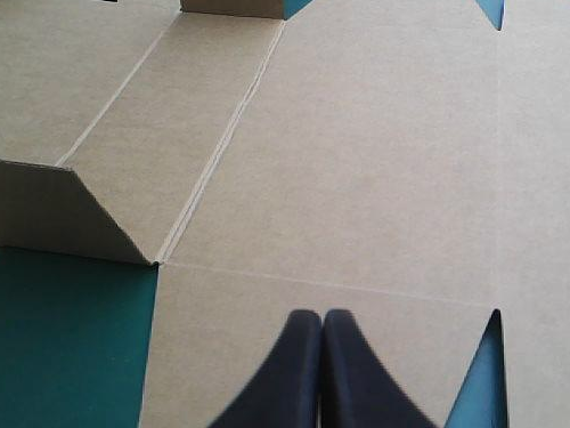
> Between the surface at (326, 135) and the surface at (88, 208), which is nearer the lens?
The surface at (88, 208) is closest.
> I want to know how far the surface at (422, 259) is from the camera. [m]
About 0.307 m from the camera.
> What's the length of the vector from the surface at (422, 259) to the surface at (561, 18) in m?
The distance is about 0.301 m.
